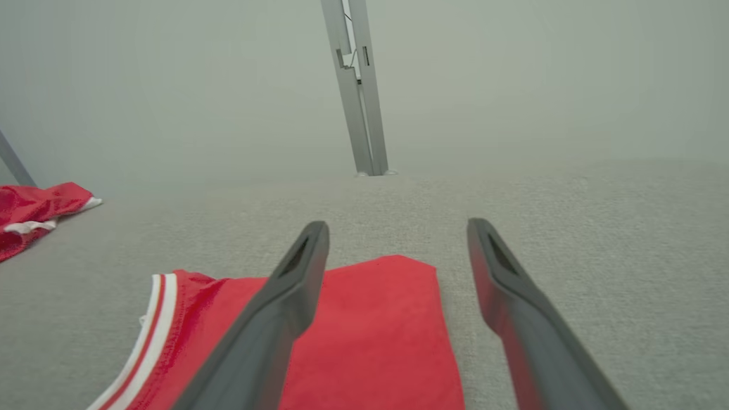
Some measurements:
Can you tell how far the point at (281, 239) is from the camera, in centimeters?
35.6 cm
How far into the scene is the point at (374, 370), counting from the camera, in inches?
7.5 in
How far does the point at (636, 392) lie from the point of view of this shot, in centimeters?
17.8 cm
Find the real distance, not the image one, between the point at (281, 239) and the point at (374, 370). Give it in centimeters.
19.7 cm
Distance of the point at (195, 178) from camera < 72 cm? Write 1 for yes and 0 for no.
0
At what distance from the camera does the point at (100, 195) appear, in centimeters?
100.1 cm
